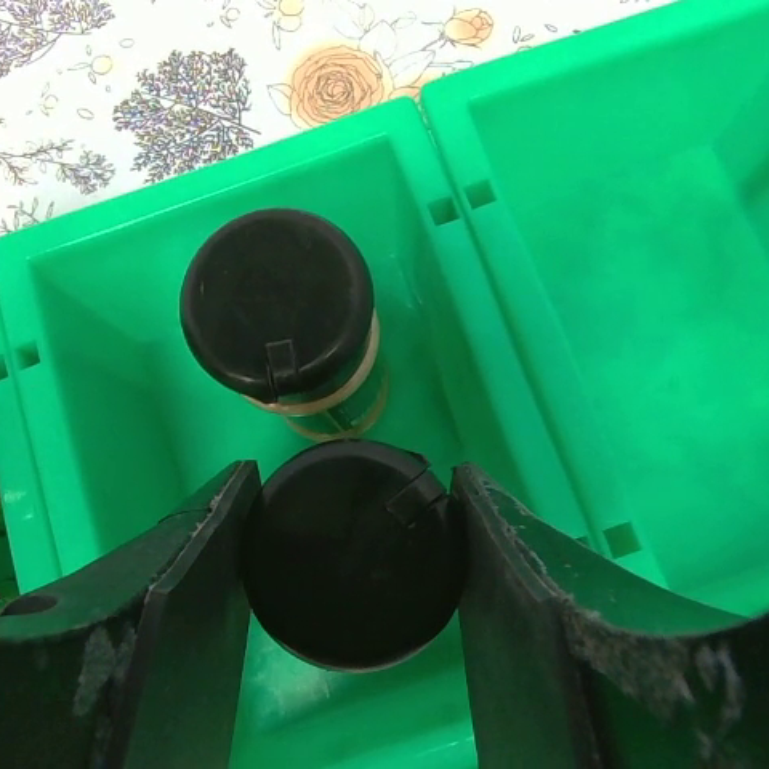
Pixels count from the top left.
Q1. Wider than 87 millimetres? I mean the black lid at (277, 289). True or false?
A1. False

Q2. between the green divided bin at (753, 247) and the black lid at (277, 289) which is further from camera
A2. The green divided bin

